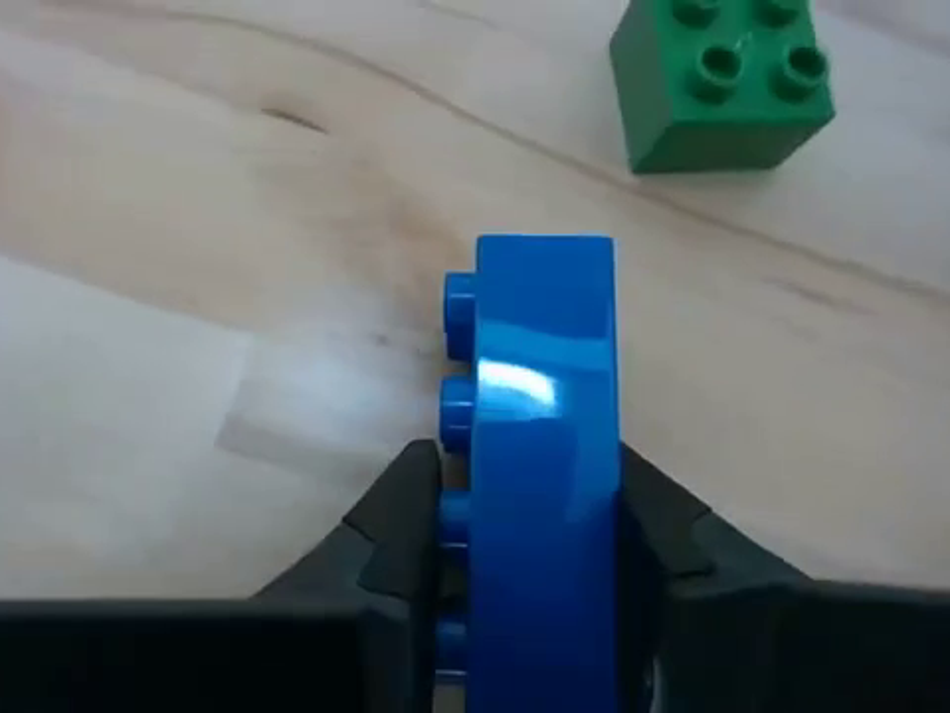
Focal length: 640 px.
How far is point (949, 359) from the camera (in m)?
0.127
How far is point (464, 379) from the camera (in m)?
0.097
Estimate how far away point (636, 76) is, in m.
0.126
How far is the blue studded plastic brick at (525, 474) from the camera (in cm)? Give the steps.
Actual size ≈ 2.0 cm
Edges: (472, 474), (618, 474)
Size in pixels = 618 - 472 = 146 px
Depth = focal length * actual size / size in pixels = 640 * 2.0 / 146 = 8.8 cm
